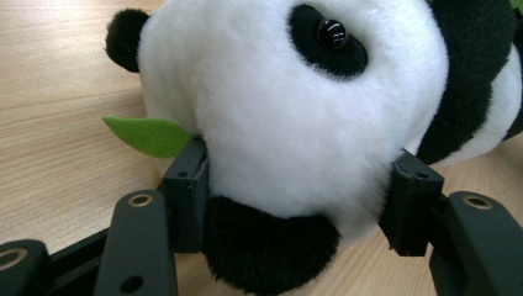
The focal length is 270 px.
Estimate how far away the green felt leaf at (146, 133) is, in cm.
10.0
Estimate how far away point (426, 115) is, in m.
0.099
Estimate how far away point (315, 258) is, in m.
0.088
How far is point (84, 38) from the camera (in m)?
0.162
